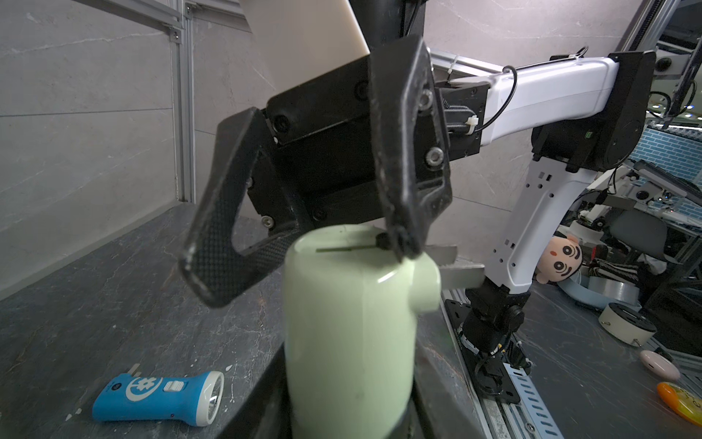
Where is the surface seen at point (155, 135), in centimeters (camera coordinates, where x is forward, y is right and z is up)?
(60.0, -47.6, 17.0)

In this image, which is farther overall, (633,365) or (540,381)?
(633,365)

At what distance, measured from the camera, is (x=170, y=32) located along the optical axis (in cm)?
57.6

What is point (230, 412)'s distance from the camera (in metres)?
0.298

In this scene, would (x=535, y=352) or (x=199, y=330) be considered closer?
(x=199, y=330)

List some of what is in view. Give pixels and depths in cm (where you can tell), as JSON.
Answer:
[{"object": "blue plastic flashlight", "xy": [159, 391], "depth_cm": 26.9}, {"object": "pale green plastic flashlight", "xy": [350, 323]}, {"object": "small black plug", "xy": [381, 240]}]

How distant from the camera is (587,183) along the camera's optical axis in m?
0.314

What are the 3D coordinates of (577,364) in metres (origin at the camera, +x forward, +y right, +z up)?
(0.490, 0.453, -0.291)

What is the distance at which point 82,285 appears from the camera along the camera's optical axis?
0.398 meters

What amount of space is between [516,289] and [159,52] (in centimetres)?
85.1

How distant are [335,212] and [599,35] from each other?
2.718 feet

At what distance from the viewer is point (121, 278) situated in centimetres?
42.7

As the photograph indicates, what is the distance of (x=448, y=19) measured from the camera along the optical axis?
575mm

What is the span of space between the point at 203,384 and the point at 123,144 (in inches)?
20.15

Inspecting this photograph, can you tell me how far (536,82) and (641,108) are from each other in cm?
13.7

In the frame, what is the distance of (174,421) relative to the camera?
27.8cm

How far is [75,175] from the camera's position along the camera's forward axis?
0.446m

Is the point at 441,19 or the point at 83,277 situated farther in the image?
the point at 441,19
